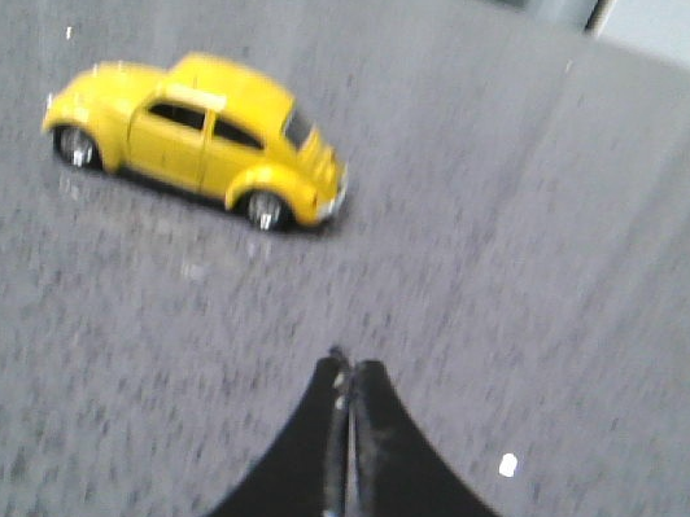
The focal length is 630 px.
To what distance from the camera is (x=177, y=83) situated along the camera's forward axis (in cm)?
21.9

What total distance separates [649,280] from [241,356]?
0.187 metres

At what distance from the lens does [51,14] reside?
0.320 m

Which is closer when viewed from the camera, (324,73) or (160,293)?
(160,293)

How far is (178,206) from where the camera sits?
227mm

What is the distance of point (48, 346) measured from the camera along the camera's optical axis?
0.167 m

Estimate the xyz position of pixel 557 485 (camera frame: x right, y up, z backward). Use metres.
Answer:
(0.058, -0.061, -0.176)

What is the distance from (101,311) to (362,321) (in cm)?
7.8

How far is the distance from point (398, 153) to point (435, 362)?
13.5 centimetres

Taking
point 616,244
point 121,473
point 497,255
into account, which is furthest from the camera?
point 616,244

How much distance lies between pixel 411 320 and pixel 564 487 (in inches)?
2.63

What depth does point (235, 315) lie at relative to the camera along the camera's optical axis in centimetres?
19.4

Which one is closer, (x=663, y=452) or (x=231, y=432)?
(x=231, y=432)

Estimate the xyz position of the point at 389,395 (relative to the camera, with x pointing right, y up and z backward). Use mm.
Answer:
(7, -21, -98)

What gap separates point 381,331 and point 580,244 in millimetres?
126

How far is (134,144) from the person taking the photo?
0.222 metres

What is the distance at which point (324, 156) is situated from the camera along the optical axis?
23.3cm

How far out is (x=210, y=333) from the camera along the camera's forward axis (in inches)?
7.29

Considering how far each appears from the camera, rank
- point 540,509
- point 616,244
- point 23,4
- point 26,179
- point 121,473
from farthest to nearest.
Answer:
point 23,4 → point 616,244 → point 26,179 → point 540,509 → point 121,473

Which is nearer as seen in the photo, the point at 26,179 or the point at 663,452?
the point at 663,452

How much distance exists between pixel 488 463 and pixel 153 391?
91 millimetres

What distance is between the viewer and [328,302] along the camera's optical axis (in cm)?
20.9

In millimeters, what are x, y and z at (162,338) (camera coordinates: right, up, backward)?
(-51, -22, -179)
